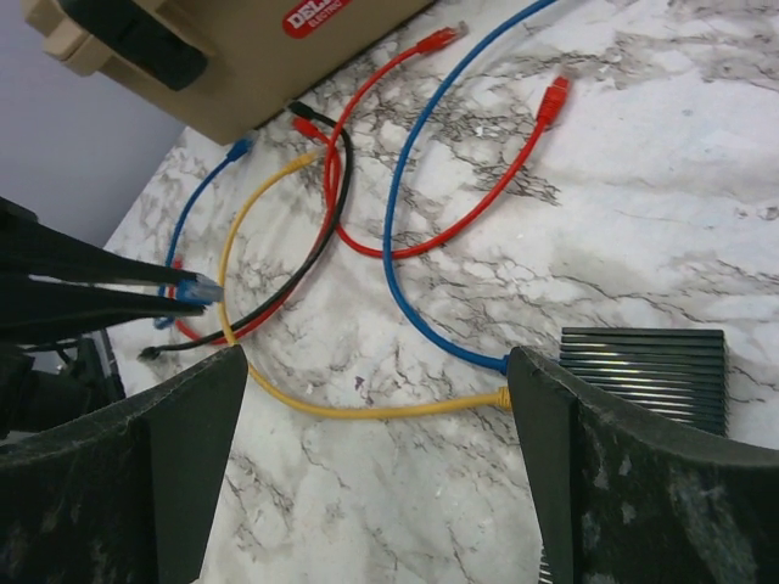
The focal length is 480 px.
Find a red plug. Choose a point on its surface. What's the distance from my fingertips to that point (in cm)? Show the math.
Where the fingertips would meet: pixel (374, 358), depth ≈ 14.9 cm
Red plug: pixel (447, 35), depth ≈ 38.5 cm
Forward = object depth − fingertip depth = 38.5 − 14.9 = 23.6 cm
Right of the fingertips ≈ 5.0 cm
Down from the fingertips ≈ -23.1 cm
Distance = √(forward² + right² + down²) = √(23.6² + 5.0² + (-23.1)²) = 33.4 cm
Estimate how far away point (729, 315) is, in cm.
21.4
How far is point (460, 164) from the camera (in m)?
0.34
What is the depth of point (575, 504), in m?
0.09
